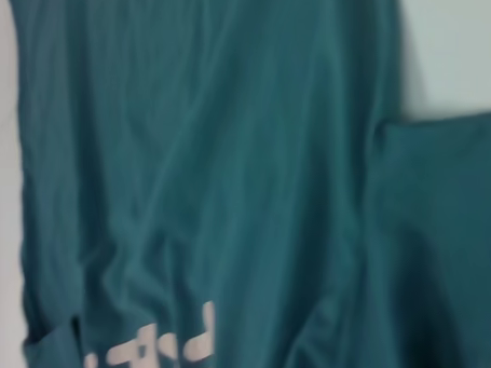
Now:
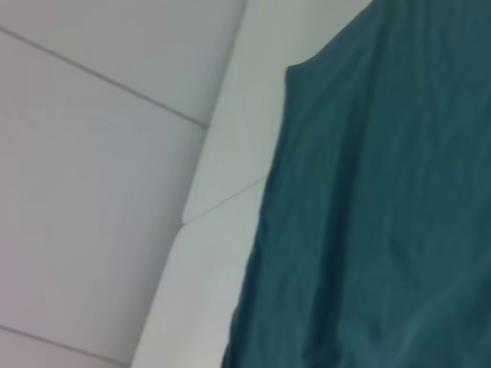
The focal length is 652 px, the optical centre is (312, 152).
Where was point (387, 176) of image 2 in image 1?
[114, 57]
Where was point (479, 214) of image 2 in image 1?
[188, 64]
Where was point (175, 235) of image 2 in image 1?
out of view
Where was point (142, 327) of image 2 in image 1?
out of view
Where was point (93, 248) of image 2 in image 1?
out of view
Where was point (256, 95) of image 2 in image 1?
out of view
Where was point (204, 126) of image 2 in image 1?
out of view
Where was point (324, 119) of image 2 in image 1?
[50, 20]
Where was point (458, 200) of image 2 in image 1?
[170, 58]
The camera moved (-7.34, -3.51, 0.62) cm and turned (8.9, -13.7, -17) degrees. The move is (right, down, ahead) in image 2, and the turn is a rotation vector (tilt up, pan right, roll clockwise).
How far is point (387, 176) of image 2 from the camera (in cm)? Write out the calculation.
Match in image 1: (114, 57)
Lens distortion: small
With the camera's turn undone = (114, 57) rotated by (-8.9, 13.7, 17) degrees = (295, 131)
Parallax in x = 295 - 387 = -92 px
Pixels from centre = 295 - 312 = -17 px
Depth = (focal length * move right - pixels from centre * move ahead) / parallax = (652 * (-7.34) - (-17) * 0.62) / (-92) = (-4785.68 - (-10.54)) / (-92) = -4775.14 / (-92) = 51.9 cm
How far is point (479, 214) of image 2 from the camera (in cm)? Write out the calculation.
Match in image 1: (188, 64)
Lens distortion: small
With the camera's turn undone = (188, 64) rotated by (-8.9, 13.7, 17) degrees = (359, 157)
Parallax in x = 359 - 479 = -120 px
Pixels from centre = 359 - 312 = 47 px
Depth = (focal length * move right - pixels from centre * move ahead) / parallax = (652 * (-7.34) - 47 * 0.62) / (-120) = (-4785.68 - 29.14) / (-120) = -4814.82 / (-120) = 40.1 cm
